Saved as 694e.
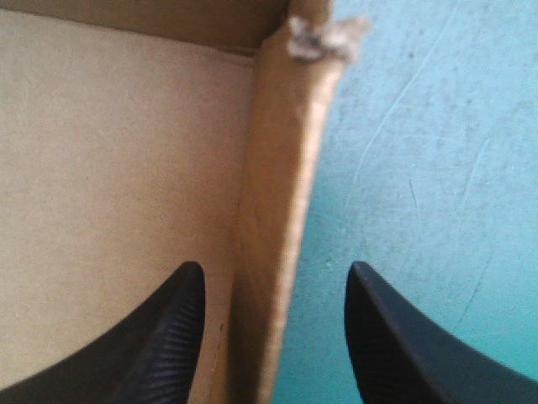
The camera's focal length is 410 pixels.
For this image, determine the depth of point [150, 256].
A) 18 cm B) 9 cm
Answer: A
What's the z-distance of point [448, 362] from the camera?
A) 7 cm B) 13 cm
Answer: A
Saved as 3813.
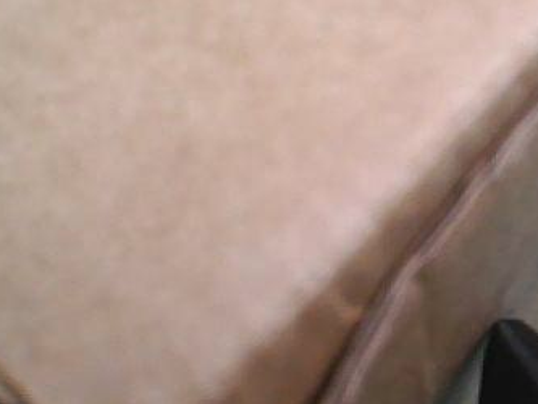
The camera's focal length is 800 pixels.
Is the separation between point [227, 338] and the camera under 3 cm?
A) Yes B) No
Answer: B
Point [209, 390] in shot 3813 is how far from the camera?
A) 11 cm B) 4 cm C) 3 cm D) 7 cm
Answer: D
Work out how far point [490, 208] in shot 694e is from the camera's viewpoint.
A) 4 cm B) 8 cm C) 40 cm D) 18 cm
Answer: D
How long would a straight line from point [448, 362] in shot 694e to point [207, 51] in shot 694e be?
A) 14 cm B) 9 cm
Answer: A
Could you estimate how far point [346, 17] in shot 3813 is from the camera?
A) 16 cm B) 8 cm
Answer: B
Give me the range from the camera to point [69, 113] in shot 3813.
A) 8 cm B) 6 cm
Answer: A
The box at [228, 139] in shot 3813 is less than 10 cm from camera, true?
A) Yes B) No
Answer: A
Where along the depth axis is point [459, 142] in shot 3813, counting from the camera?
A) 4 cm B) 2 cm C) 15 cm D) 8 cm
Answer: D
